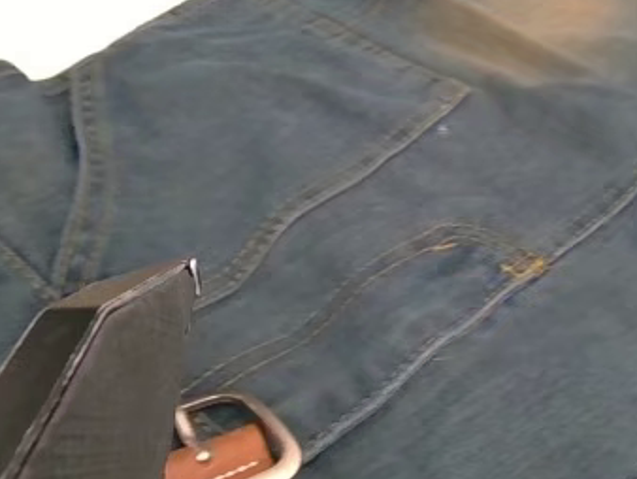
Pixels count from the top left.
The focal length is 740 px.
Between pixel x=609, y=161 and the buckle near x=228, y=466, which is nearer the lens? The buckle near x=228, y=466
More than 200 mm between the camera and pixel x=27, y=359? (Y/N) N
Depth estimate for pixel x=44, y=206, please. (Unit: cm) 27.0 cm
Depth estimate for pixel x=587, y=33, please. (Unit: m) 0.376 m
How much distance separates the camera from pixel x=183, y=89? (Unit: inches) 13.2 in
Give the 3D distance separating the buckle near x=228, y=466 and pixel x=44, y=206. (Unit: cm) 12.2 cm
